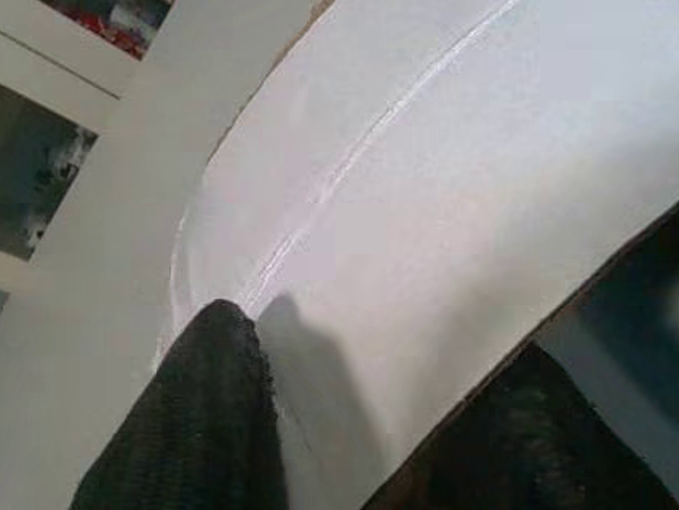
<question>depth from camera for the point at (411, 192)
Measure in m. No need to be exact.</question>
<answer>0.09 m from the camera.</answer>
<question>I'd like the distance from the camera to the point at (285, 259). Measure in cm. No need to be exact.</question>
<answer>11 cm, roughly.</answer>
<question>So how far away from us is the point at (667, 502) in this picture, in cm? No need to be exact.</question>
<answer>Somewhere near 6 cm.</answer>
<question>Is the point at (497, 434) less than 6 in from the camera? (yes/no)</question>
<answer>yes</answer>
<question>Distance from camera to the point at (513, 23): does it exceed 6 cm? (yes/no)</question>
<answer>yes</answer>
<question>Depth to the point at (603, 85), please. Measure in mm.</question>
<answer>It's roughly 77 mm from the lens.</answer>
